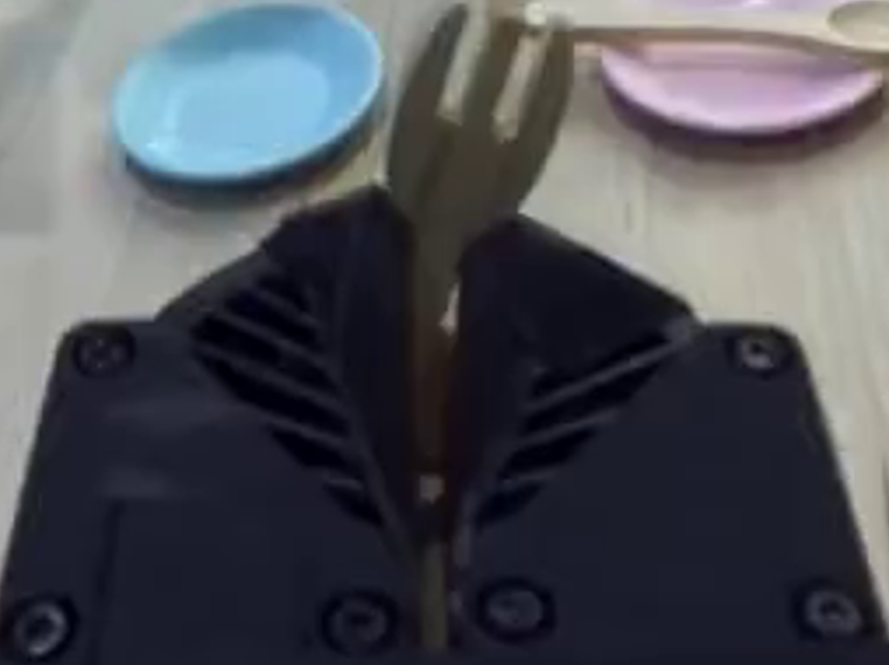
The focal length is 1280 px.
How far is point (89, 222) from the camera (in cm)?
35.3
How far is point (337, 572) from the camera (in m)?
0.120
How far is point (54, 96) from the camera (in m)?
0.406
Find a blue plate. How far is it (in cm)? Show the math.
Location: (246, 92)
Endpoints: (113, 94), (376, 94)
Apparent size = 376 − 113 = 263 px
Actual size ≈ 8.0 cm
Depth = focal length × actual size / apparent size = 1280 × 8.0 / 263 = 38.9 cm
